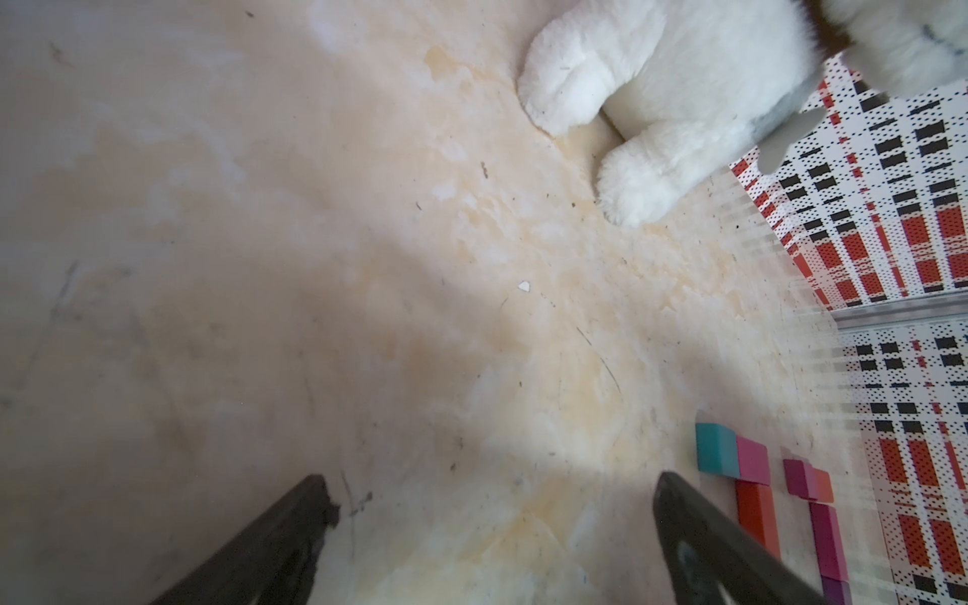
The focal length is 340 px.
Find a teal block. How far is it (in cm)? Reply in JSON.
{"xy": [717, 455], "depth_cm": 22.9}
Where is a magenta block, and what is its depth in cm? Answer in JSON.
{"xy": [754, 463], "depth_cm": 25.7}
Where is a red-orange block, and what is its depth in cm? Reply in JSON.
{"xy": [754, 496], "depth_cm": 25.2}
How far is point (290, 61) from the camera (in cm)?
12.3
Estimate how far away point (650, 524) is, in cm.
19.1
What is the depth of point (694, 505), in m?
0.080
